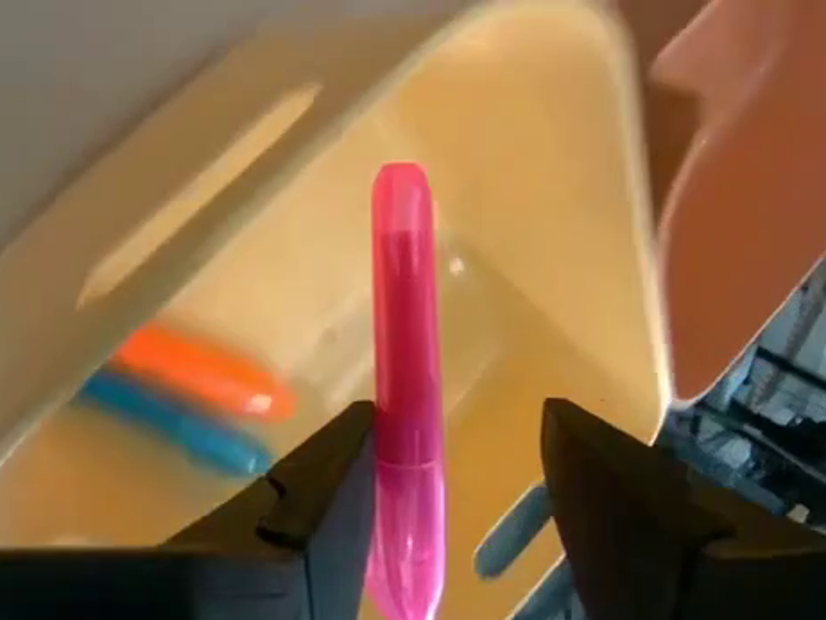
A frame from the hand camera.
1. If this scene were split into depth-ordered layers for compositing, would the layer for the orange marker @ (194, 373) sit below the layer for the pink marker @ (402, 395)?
yes
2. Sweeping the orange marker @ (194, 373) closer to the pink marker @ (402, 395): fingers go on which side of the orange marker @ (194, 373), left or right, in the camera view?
left
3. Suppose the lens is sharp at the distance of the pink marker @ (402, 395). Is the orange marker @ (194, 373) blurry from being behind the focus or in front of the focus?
behind the focus
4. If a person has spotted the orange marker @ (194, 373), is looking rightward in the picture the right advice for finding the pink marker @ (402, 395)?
yes
